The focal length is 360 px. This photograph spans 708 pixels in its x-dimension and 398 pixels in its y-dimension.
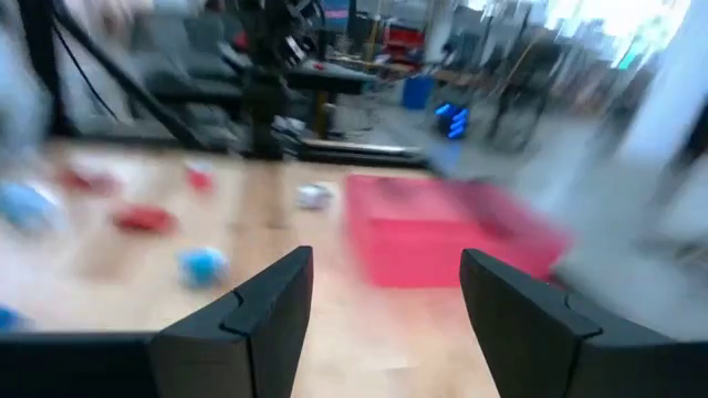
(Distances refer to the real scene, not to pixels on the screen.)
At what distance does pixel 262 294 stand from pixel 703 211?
4171 mm

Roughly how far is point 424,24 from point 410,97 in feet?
3.340

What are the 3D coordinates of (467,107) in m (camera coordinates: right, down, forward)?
(1.632, -1.345, 5.153)

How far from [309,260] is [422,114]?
567.4cm

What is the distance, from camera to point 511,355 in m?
0.078

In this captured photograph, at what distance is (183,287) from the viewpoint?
1.161 ft

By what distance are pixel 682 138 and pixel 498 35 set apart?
2.356 meters

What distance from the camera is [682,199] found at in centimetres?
323.6

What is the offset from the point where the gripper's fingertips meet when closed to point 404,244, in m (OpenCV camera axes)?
(0.042, 0.028, 0.268)

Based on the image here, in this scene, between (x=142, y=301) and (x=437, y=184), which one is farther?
(x=437, y=184)

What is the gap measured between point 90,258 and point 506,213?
54.4 cm

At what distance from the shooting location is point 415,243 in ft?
1.244

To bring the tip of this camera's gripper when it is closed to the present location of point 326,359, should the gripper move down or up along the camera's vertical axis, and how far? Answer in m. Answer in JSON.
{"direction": "down", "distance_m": 0.117}

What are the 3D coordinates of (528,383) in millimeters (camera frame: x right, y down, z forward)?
(35, 37, 72)

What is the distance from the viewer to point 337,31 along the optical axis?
101.3 centimetres

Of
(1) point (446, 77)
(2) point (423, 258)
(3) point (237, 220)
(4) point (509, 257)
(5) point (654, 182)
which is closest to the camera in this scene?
(2) point (423, 258)

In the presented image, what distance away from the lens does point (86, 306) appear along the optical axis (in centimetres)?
31.2

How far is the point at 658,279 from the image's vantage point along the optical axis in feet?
8.387

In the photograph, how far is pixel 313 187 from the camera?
0.560 metres

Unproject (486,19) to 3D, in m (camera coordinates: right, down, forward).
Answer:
(1.742, -2.400, 4.694)

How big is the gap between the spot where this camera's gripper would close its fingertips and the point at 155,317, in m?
0.290

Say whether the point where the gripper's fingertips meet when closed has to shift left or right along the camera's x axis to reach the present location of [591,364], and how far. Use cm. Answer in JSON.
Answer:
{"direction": "right", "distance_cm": 2.7}

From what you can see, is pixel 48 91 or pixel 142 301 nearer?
pixel 142 301

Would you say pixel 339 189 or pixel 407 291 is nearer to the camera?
pixel 407 291

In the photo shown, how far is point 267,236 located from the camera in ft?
1.531

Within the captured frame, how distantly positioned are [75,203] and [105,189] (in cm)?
5.2

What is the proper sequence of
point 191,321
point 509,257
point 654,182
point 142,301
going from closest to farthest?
point 191,321, point 142,301, point 509,257, point 654,182
